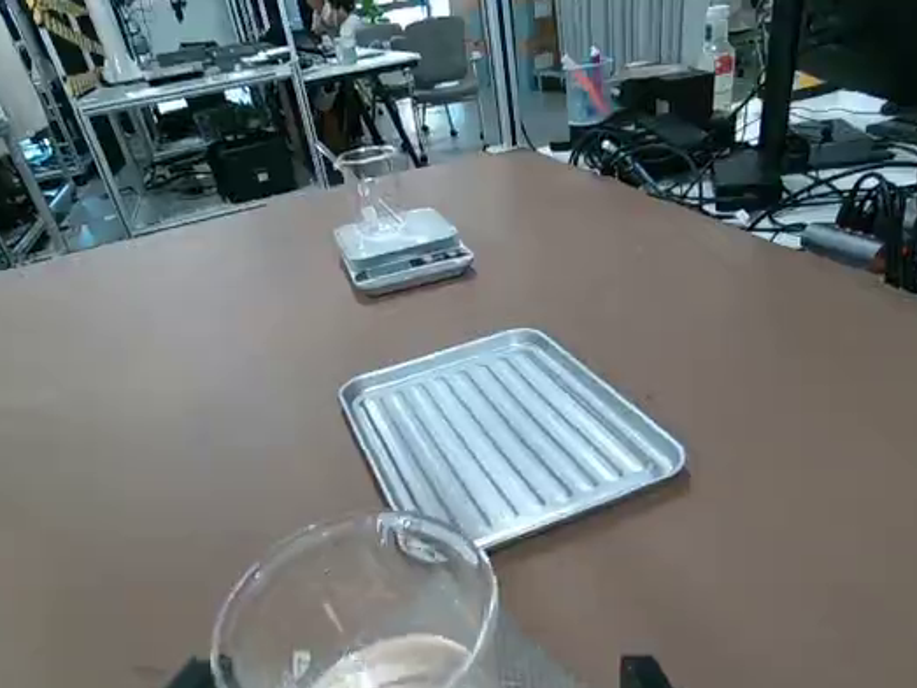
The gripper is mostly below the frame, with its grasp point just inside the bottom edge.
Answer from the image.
The ribbed metal tray at (x=491, y=437) is positioned to the gripper's right.
Counting only the direction the gripper points, the ribbed metal tray at (x=491, y=437) is ahead of the jaw tips by 37 cm.
